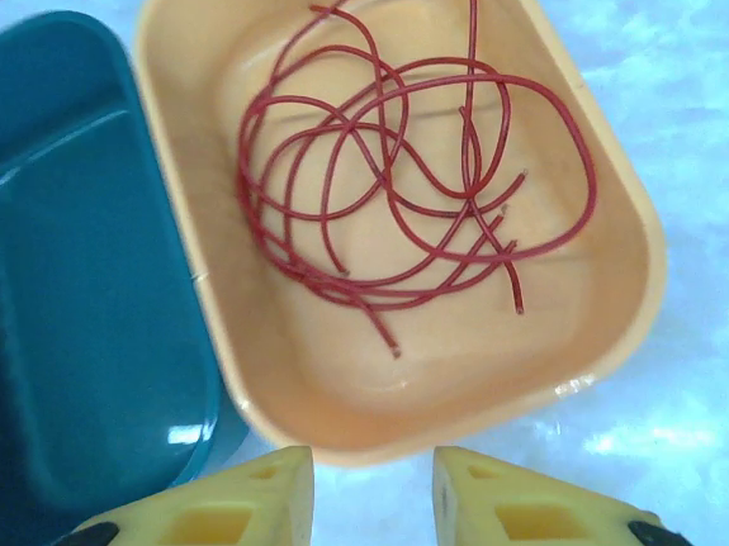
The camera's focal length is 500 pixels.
Along the viewing direction, how far away is point (529, 437)? Reply in plain English.
Somewhere near 8.7 inches.
Point to a yellow tub. It may not be in the frame, in which case answer 'N/A'.
(605, 303)
Estimate the camera's range to point (251, 147). Reply in plain English.
Roughly 10.8 inches from the viewpoint.
